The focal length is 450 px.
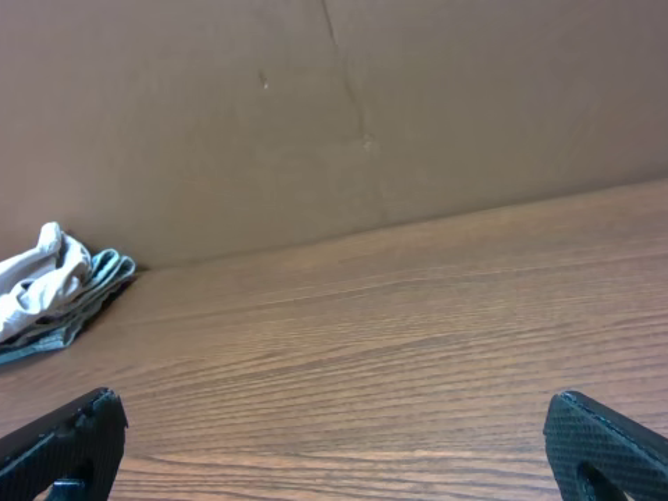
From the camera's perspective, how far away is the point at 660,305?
358mm

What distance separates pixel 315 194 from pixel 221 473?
39.7 centimetres

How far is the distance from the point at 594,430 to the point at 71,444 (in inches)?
3.56

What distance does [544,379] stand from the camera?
1.071ft

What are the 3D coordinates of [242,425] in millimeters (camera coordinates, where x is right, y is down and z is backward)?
(-76, 145, -376)

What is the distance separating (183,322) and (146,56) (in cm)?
34.3

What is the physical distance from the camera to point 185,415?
1.340 ft

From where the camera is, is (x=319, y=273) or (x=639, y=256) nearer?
(x=639, y=256)

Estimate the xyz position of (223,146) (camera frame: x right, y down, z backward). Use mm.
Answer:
(-153, -144, -625)

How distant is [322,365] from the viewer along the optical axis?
41.5 centimetres

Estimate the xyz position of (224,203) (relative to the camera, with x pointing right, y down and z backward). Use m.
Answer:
(-0.164, -0.070, -0.677)

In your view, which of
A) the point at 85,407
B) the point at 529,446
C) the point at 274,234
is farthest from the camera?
the point at 274,234

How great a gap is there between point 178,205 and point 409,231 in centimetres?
35.4

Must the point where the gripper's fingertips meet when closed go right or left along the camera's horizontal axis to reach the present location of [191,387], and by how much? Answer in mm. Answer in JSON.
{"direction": "left", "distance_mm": 140}

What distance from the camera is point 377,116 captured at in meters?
0.567

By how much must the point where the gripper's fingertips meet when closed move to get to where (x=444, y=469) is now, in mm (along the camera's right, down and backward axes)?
(71, 105, -192)

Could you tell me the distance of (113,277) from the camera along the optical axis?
2.294 feet

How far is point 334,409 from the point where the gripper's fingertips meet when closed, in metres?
0.283

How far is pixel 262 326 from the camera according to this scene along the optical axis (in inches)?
20.07

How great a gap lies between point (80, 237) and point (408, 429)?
67.7cm

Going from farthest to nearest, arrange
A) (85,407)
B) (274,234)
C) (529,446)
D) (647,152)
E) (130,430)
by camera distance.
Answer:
(274,234)
(647,152)
(130,430)
(529,446)
(85,407)

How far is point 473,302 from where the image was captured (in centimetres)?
43.3

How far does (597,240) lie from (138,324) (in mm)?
564

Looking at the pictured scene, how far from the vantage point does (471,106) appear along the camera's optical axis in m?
0.543

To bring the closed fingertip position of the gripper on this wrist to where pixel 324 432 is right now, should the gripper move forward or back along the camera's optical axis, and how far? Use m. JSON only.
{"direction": "forward", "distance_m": 0.249}

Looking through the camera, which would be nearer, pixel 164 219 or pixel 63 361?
pixel 63 361

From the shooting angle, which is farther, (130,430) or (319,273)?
(319,273)
